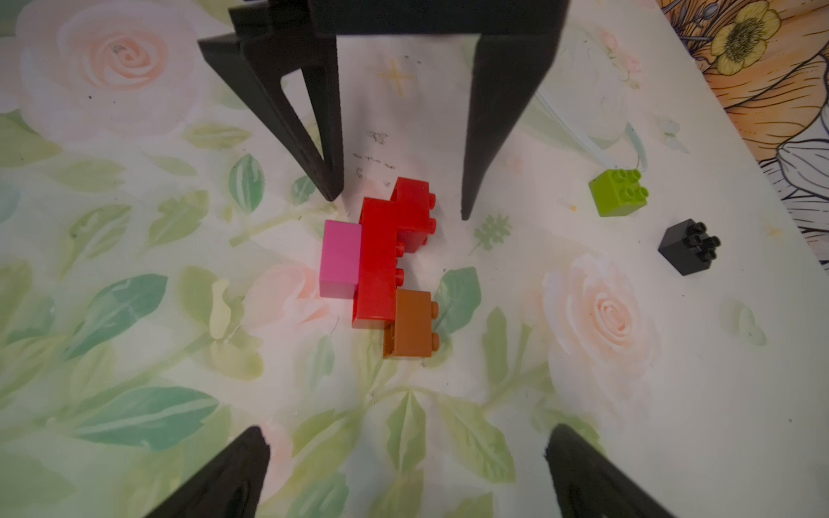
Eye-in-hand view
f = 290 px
**Question:** A stop to keep the lime-green brick at <620, 195> from being shoved away by the gripper should go on which side of the lime-green brick at <620, 195>, right or left, in the camera's view?
**Answer:** right

**Question:** Coming at the lime-green brick at <620, 195> from the side opposite the gripper: is that from the left or right in the image?
**Answer:** right

**Question:** Suppose a radar at the camera lens pinged once. Would the echo off the pink brick at <341, 238> arrive after the echo off the lime-green brick at <620, 195>?
**Answer:** no

